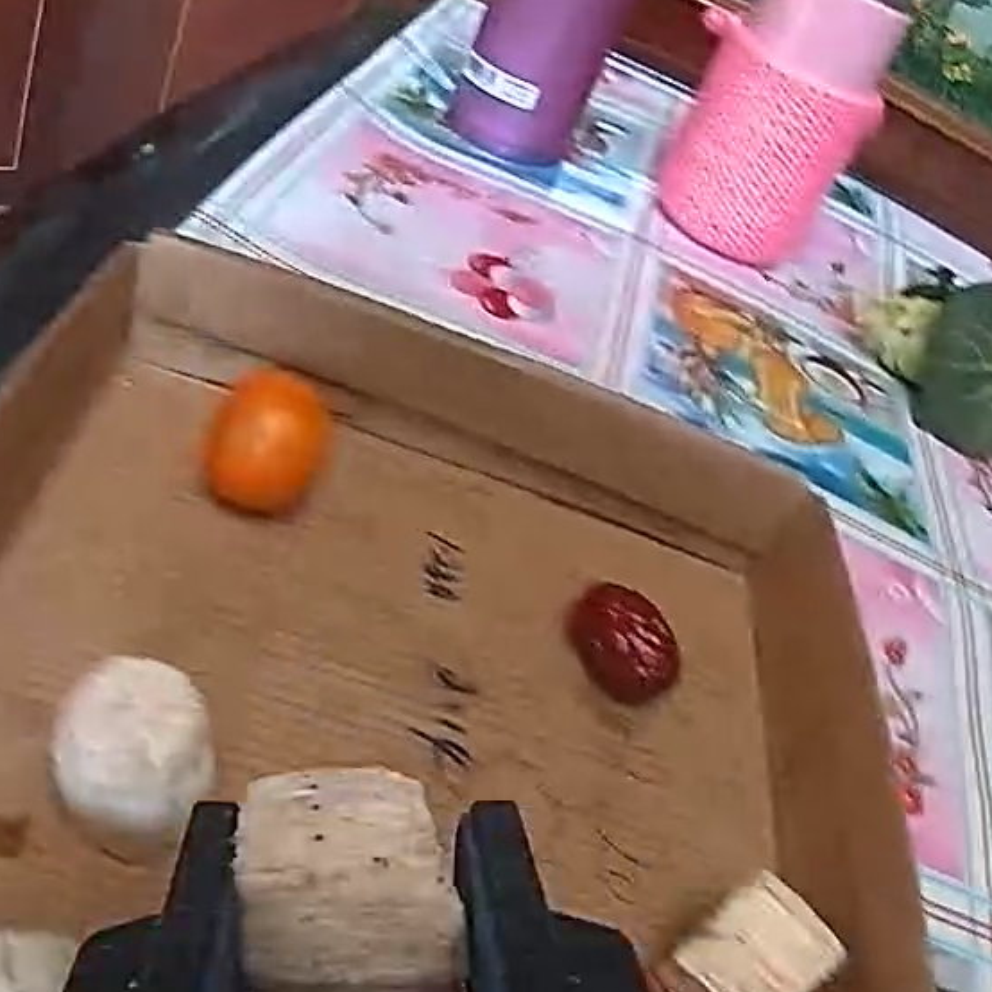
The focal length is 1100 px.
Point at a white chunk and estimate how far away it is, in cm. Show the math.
Location: (128, 726)
Edges: (51, 756), (213, 756)
Size in pixels = 213 - 51 = 162 px
Physical size ~ 2.8 cm
Depth = focal length * physical size / size in pixels = 1100 * 2.8 / 162 = 19.0 cm
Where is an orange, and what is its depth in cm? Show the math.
Location: (267, 443)
Edges: (235, 507), (300, 377)
Size in pixels = sqrt((300 - 235)**2 + (507 - 377)**2) = 145 px
Physical size ~ 3.4 cm
Depth = focal length * physical size / size in pixels = 1100 * 3.4 / 145 = 25.8 cm
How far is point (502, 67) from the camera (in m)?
0.473
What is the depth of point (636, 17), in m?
1.197
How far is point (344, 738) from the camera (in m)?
0.230
